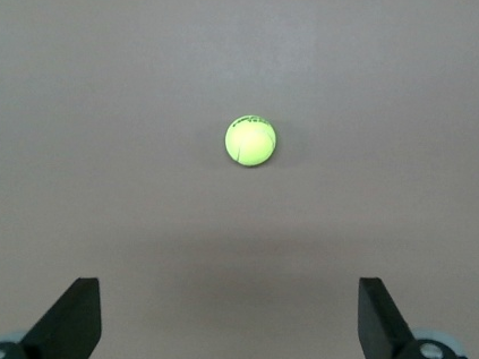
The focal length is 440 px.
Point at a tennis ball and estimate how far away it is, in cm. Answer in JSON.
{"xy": [250, 139], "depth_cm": 56.2}
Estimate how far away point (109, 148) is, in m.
0.625
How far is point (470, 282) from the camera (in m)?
0.602
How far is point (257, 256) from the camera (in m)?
0.616
